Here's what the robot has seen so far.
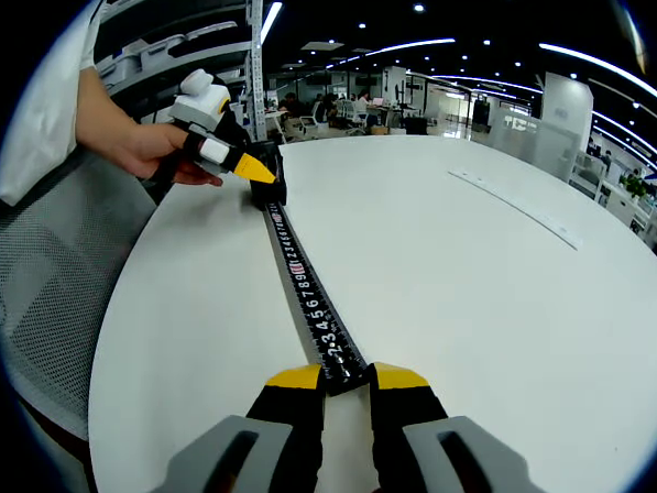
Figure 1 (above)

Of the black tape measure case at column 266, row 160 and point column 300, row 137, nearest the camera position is the black tape measure case at column 266, row 160.
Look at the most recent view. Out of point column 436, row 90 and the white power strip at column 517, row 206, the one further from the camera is point column 436, row 90.
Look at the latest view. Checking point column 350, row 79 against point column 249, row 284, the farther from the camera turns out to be point column 350, row 79.
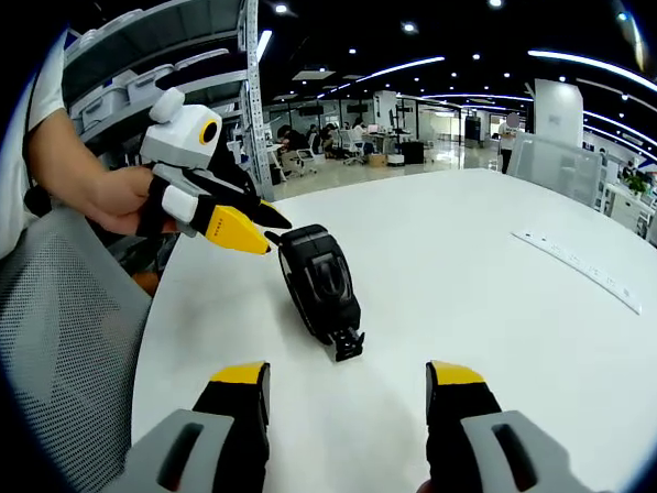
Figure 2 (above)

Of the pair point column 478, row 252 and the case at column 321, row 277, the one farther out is point column 478, row 252.
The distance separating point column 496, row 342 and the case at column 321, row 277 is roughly 0.167 meters.
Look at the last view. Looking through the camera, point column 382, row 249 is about 0.320 meters away.
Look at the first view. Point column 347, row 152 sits 0.541 meters from the camera.
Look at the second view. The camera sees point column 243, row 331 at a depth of 0.210 meters.
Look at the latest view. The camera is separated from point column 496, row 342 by 0.155 meters.
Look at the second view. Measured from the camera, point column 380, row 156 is 4.281 meters away.
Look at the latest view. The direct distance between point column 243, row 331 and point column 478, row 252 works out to 0.315 meters.
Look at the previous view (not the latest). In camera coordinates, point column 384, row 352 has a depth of 0.133 meters.
